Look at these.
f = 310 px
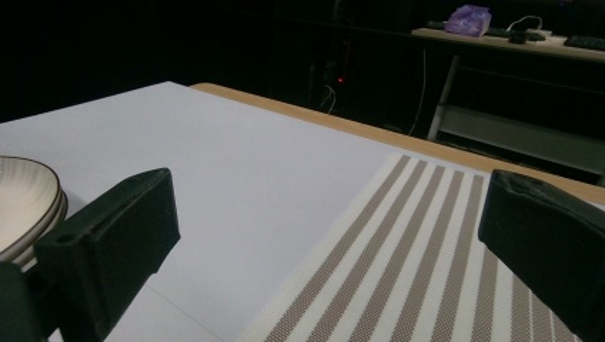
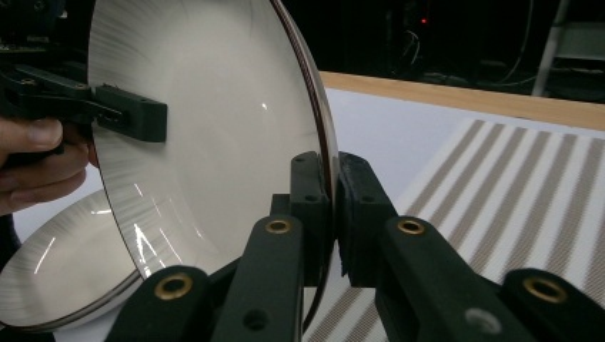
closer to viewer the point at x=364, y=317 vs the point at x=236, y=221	point at x=236, y=221
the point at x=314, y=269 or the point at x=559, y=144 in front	point at x=314, y=269
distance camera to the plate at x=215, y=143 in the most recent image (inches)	6.6
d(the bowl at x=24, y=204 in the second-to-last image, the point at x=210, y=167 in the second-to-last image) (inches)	6.8
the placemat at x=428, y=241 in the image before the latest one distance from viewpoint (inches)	11.0
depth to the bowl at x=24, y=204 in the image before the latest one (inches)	10.5
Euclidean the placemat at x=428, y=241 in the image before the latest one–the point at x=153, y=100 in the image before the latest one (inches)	19.9
